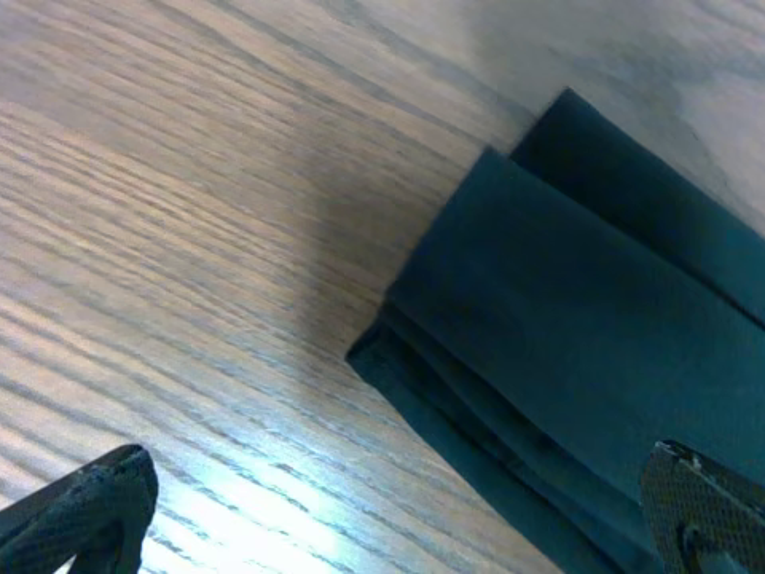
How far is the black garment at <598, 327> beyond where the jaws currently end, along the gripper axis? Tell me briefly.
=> About 88mm along the axis.
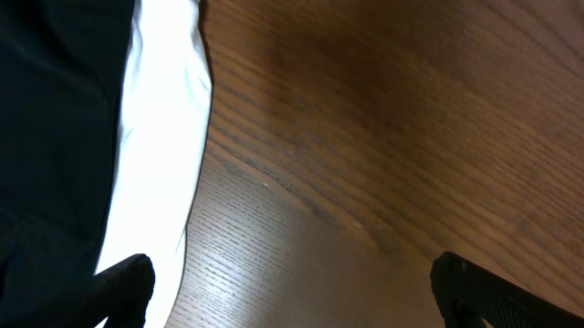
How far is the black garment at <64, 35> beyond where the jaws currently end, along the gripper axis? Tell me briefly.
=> About 140mm along the axis.
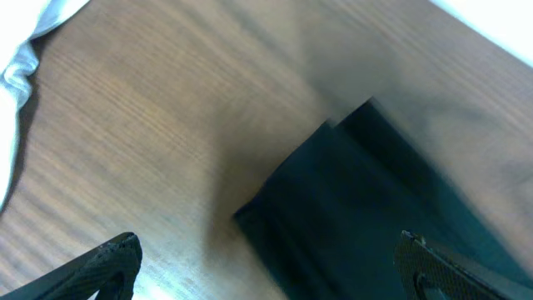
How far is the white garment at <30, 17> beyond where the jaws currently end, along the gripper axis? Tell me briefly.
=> About 117mm along the axis.
